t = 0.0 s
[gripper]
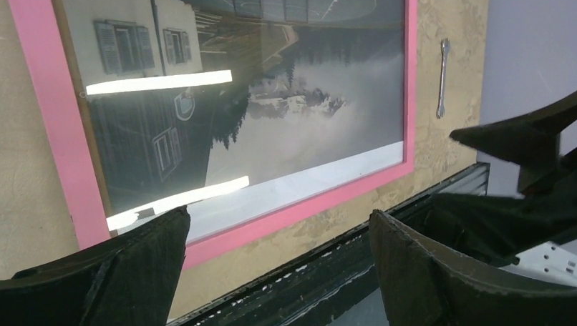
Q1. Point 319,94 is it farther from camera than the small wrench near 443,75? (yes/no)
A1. No

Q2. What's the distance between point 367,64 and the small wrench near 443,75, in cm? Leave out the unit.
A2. 22.7

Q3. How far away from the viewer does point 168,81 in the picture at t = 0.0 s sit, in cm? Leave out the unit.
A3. 24.5

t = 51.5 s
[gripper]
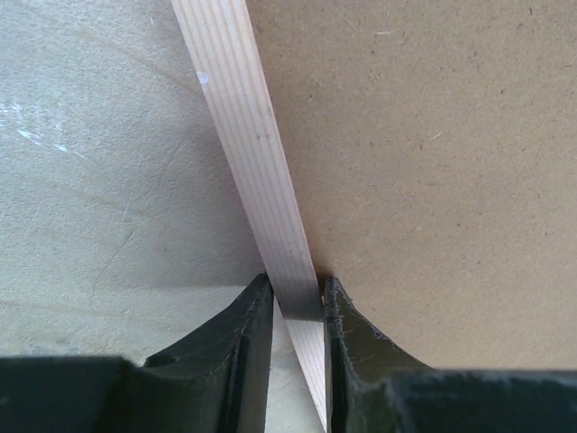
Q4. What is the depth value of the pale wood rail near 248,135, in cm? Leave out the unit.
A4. 10.6

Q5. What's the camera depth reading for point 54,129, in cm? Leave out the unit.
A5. 10.8

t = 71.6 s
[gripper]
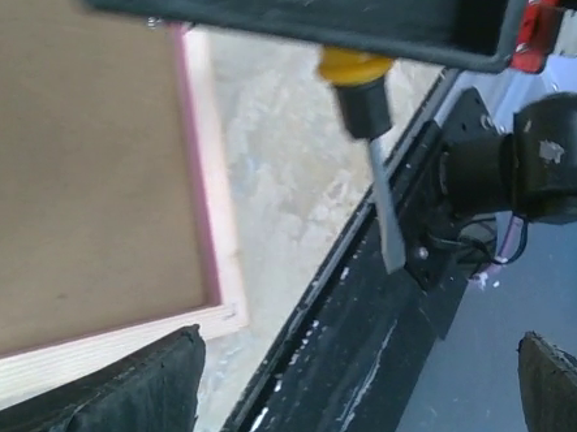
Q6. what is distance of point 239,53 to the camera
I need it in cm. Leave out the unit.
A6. 33.5

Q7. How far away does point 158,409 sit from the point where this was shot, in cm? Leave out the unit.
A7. 12.1

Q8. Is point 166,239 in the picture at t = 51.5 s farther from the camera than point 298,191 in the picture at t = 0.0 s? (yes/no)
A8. No

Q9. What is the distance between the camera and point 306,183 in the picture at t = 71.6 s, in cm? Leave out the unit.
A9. 36.1

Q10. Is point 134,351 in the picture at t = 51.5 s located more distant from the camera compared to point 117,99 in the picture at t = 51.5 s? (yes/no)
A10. Yes

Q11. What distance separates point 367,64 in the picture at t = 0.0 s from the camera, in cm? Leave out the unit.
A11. 39.0

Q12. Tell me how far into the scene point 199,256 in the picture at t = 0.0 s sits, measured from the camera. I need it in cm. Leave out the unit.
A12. 28.0

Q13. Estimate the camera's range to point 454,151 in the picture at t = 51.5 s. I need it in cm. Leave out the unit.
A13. 12.7

